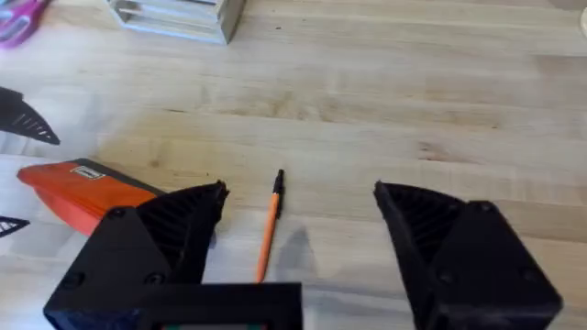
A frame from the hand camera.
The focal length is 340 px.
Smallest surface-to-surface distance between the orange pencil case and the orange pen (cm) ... 13.5 centimeters
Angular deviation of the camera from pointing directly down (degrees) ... 18 degrees
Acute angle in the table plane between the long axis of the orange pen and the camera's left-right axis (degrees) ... 80 degrees
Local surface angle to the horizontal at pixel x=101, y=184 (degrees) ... 57 degrees
